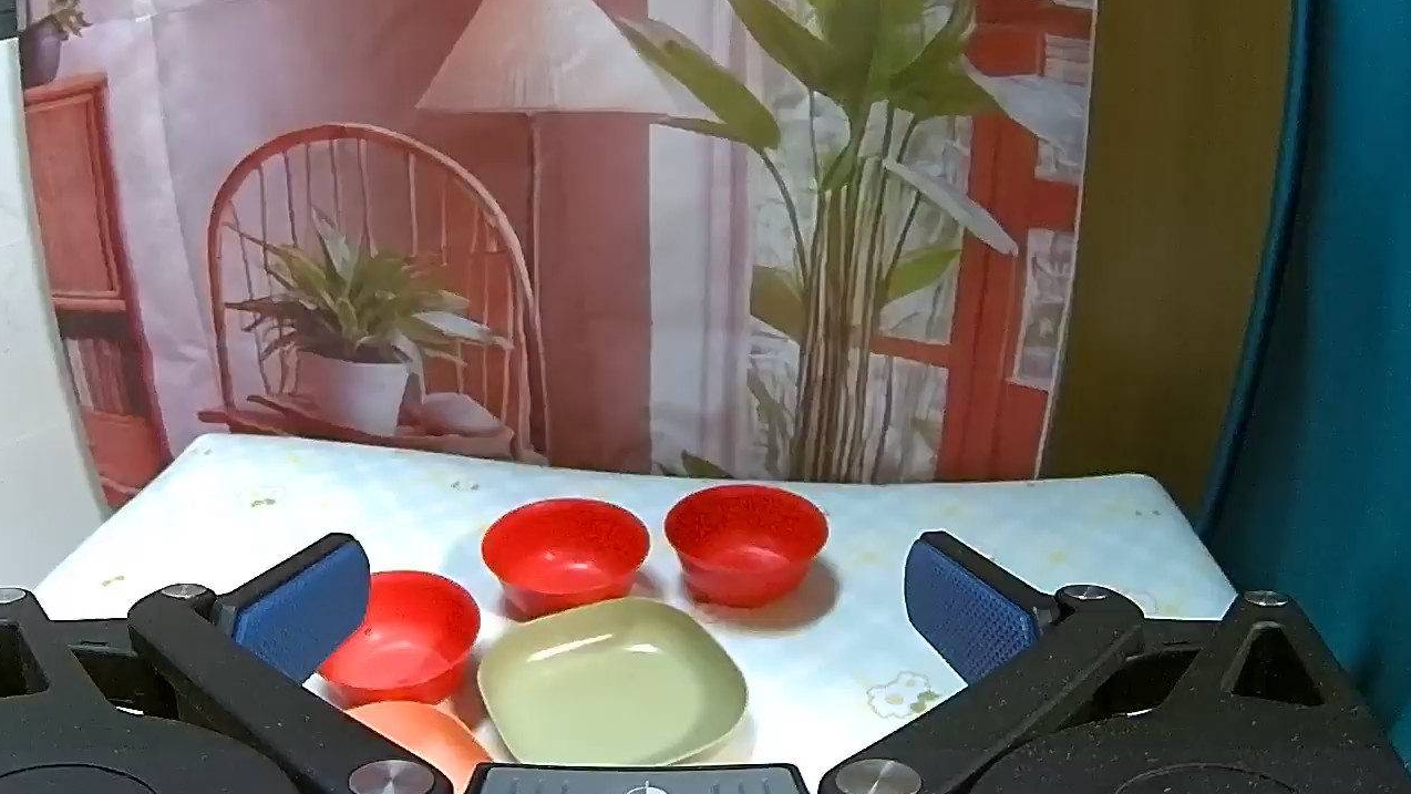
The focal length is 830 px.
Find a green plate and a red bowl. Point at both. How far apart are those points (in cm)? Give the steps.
Green plate: pixel (617, 682), depth ≈ 49.9 cm
Red bowl: pixel (716, 522), depth ≈ 63.4 cm
Gap across the image ≈ 10.6 cm
Depth gap = 63.4 - 49.9 = 13.5 cm
Total distance = √(gap across the image² + depth gap²) = √(10.6² + 13.5²) = 17.2 cm
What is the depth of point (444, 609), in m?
0.53
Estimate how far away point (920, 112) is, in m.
0.67
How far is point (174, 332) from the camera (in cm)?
93.3
